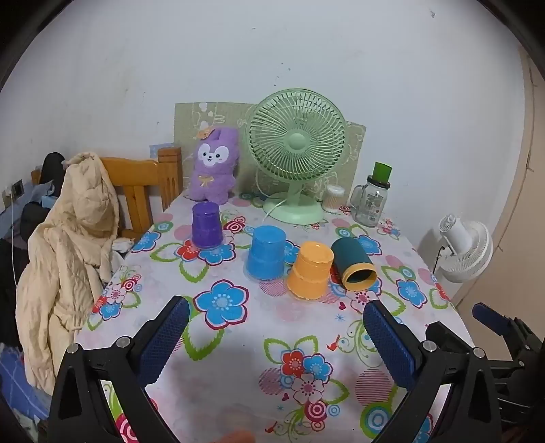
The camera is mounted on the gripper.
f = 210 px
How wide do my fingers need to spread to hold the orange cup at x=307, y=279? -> 5.7 centimetres or so.
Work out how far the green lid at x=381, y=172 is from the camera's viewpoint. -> Somewhere near 50.8 centimetres.
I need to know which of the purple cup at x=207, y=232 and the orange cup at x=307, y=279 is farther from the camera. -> That's the purple cup.
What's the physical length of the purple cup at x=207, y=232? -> I make the purple cup at x=207, y=232 about 9.3 centimetres.
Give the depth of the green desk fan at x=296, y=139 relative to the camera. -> Depth: 38.1 centimetres.
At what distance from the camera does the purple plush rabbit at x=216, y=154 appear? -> 52.5 centimetres or so.
